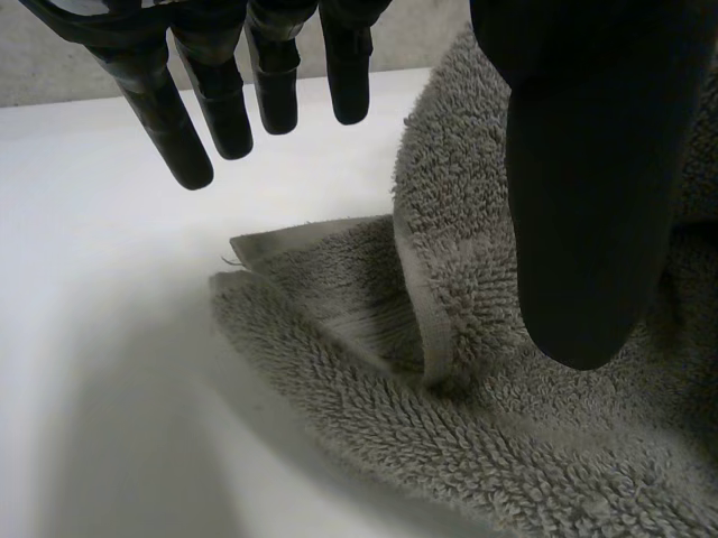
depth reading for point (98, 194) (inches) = 13.4
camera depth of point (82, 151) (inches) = 16.0
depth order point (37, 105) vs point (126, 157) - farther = point (37, 105)
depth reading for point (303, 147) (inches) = 16.8
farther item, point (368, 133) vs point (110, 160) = point (368, 133)
